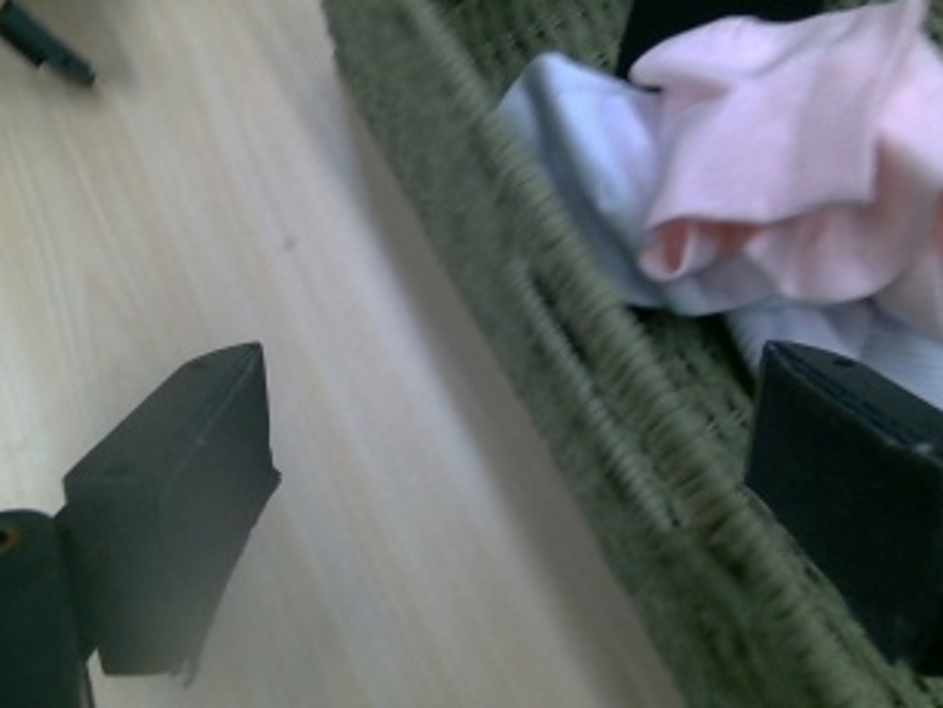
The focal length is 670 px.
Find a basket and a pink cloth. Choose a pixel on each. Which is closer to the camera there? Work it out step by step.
Basket: pixel (632, 384), depth ≈ 13.1 cm
Pink cloth: pixel (843, 194), depth ≈ 18.3 cm
Depths: 13.1 < 18.3
Answer: basket
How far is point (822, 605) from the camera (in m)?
0.21
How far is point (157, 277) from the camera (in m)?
0.27
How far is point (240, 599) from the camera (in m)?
0.23
